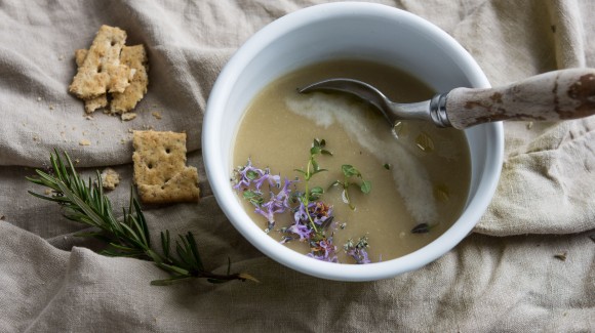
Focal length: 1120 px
1. How wide is the cracker at [103, 66], for grasping purposes?
About 24mm across.
2. How big is the green herb garnish at [123, 226] along its longest side?
I'd say 107mm.
